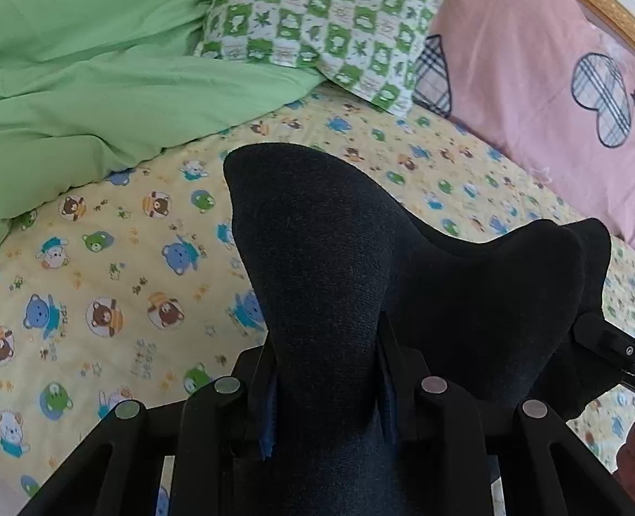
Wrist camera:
[request] Guess how far the bear-print sheet at column 118, row 293 is from the lens.
[reply] 8.9 in
